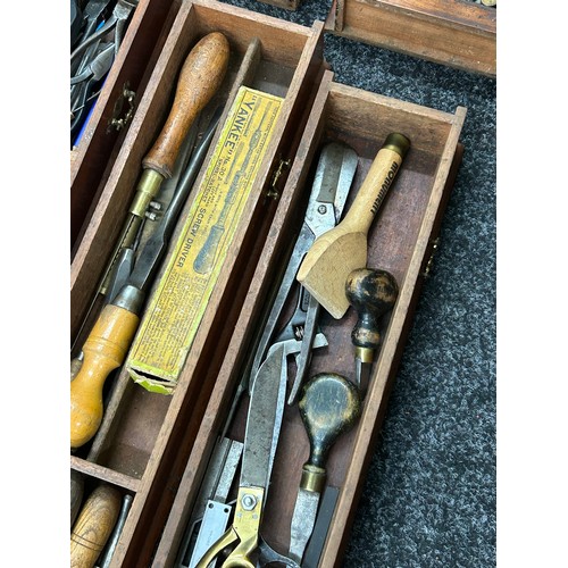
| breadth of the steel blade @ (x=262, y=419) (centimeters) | 2.7 |
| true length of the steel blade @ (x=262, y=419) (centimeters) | 12.3 |
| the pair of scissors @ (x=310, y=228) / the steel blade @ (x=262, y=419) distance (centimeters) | 18.1 |
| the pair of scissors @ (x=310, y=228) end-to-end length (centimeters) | 24.0 |
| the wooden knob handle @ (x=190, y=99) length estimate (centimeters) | 13.8 |
